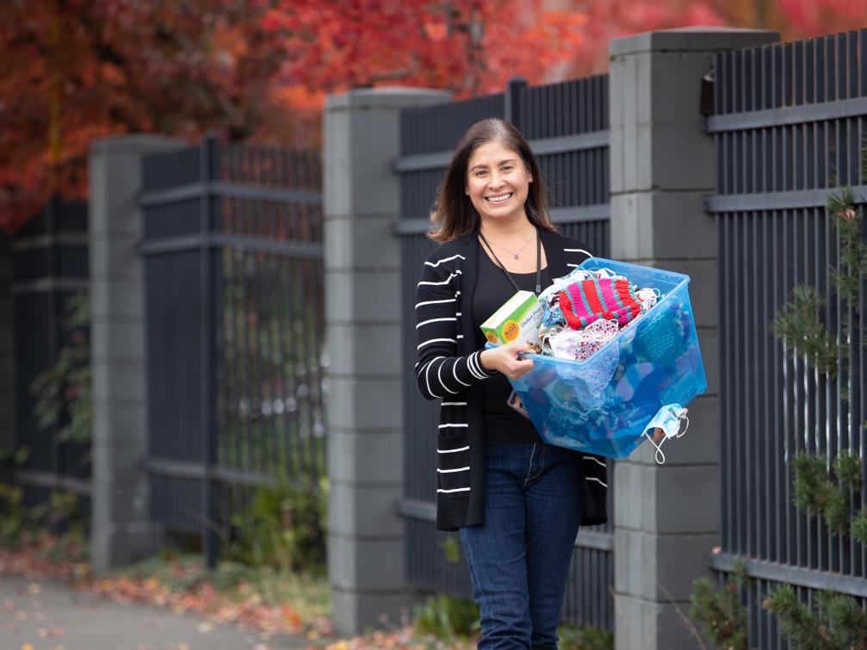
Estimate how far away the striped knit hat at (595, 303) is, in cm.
1061.7
